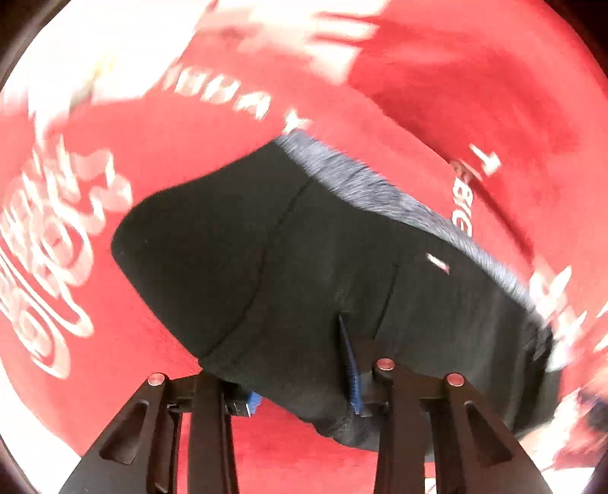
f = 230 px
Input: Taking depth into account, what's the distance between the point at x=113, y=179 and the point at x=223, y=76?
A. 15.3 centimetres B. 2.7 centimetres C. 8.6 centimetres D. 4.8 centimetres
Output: A
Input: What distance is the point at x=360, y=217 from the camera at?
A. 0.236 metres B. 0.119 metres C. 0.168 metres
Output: C
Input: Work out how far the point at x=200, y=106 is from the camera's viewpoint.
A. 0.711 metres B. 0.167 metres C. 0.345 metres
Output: B
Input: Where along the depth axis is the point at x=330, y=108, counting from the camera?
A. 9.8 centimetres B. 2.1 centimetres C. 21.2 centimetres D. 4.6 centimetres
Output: C
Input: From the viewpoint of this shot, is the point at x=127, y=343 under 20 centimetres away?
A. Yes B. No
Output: A
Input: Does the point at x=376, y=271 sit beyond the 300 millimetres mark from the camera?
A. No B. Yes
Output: A
